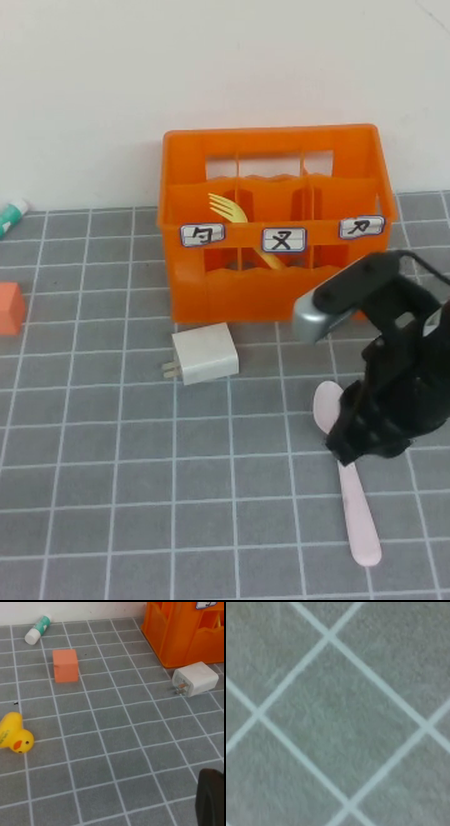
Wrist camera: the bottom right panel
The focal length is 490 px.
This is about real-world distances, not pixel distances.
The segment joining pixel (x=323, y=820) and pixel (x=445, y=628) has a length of three inches.
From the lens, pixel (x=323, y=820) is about seven inches away.
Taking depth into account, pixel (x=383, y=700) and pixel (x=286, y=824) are two inches apart.
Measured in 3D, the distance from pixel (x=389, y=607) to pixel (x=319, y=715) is two inches.
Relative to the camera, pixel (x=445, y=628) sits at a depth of seven inches.
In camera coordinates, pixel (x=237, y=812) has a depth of seven inches.
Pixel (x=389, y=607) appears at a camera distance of seven inches.
